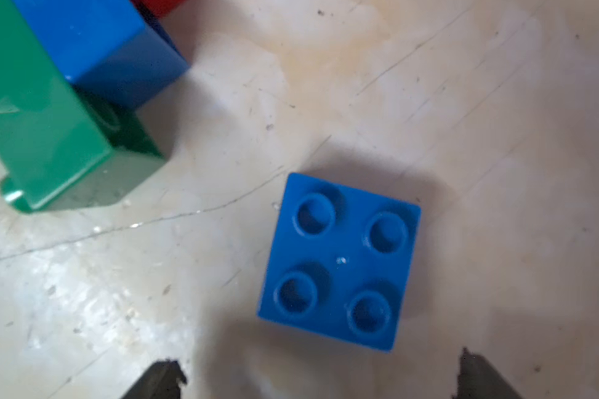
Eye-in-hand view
**Question:** Could you tell me the width of the small blue brick near (343, 241)? Roughly is fine.
**Answer:** 0.03 metres

